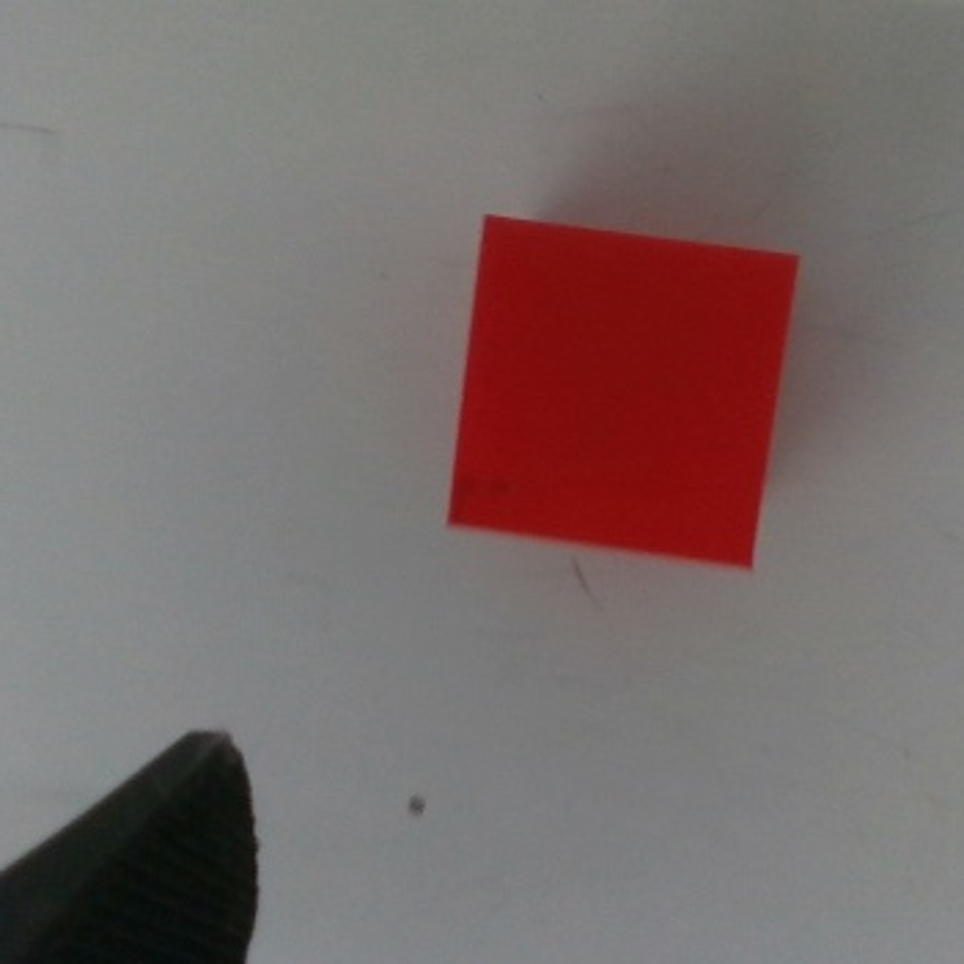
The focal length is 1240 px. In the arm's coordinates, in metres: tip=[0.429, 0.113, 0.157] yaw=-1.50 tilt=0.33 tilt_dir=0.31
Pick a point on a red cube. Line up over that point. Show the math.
Red cube: at (630, 325)
Going straight down, the gripper lands at: (643, 642)
Offset right in the picture ≈ -0.001 m
Offset up in the picture ≈ 0.057 m
Picture right, in the arm's axes = (cos(yaw), sin(yaw)) = (cos(-1.50), sin(-1.50)) = (0.071, -0.997)
Picture up, in the arm's axes = (-sin(yaw), cos(yaw)) = (0.997, 0.071)
Move = offset right × picture right + offset up × picture up = -0.001 × (0.071, -0.997) + 0.057 × (0.997, 0.071) = (0.057, 0.005) m
New position = tip + move = (0.429, 0.113) + (0.057, 0.005) = (0.486, 0.118) m
Distance to move = √(0.057² + 0.005²) = 0.057 m
Lined up before moving (within 0.02 m)? 0.057 ≥ 0.02, so no
